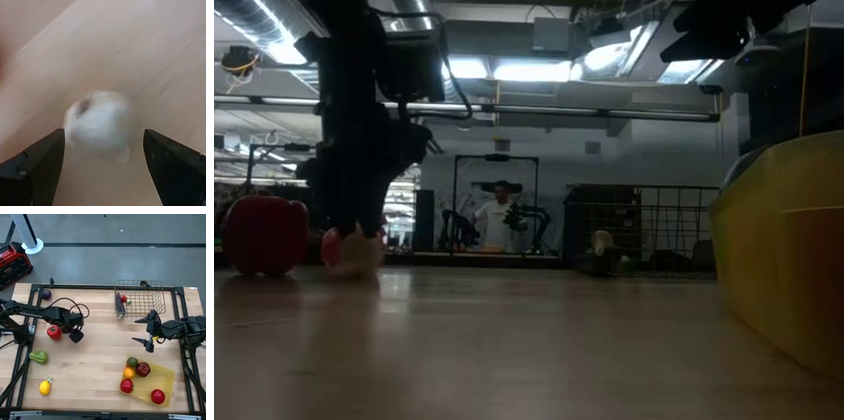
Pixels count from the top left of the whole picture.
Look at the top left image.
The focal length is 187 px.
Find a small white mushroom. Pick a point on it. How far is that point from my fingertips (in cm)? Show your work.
Where the fingertips would meet: pixel (99, 137), depth ≈ 11.0 cm
Small white mushroom: pixel (100, 124), depth ≈ 14.3 cm
Forward = object depth − fingertip depth = 14.3 − 11.0 = 3.3 cm
Right of the fingertips ≈ 0.5 cm
Down from the fingertips ≈ -0.4 cm
Distance = √(forward² + right² + down²) = √(3.3² + 0.5² + (-0.4)²) = 3.4 cm
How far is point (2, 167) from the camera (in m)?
0.06
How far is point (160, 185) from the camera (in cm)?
8.7
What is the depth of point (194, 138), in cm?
15.5
